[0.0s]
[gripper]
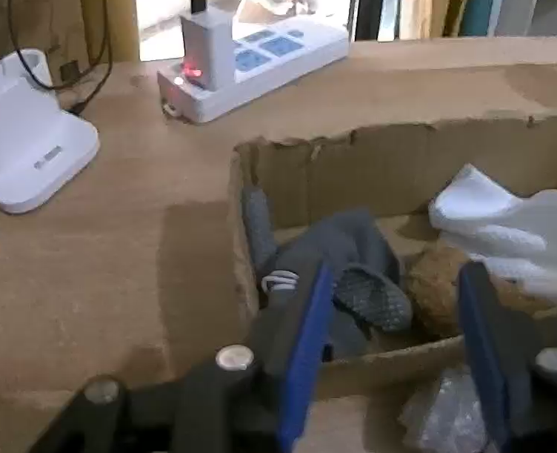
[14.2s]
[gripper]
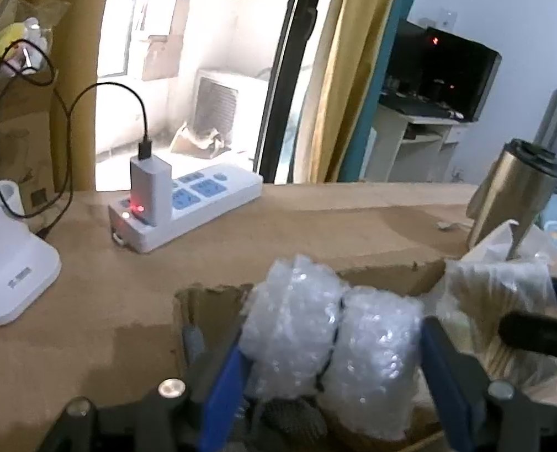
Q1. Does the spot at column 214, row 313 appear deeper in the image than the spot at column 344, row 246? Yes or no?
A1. No

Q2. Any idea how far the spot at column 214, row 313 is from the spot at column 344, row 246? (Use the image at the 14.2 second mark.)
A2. About 21.1 centimetres

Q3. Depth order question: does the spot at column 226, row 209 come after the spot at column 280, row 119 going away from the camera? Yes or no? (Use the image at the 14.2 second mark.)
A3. No

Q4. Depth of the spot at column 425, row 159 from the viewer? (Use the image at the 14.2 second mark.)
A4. About 157.3 centimetres

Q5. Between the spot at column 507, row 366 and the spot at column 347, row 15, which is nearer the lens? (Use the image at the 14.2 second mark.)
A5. The spot at column 507, row 366

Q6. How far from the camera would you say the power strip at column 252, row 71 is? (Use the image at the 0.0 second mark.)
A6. About 37.4 centimetres

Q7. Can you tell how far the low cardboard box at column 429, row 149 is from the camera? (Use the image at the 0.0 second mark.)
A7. About 25.3 centimetres

